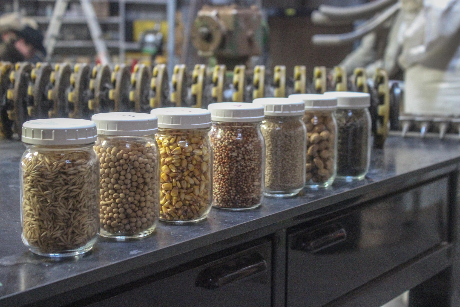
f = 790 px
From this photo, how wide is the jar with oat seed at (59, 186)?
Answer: around 0.077 meters
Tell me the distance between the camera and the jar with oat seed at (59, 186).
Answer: around 0.778 meters
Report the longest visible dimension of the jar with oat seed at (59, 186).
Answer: around 0.138 meters
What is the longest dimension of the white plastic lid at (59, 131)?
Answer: around 0.073 meters
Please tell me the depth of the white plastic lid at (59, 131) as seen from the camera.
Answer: around 0.773 meters
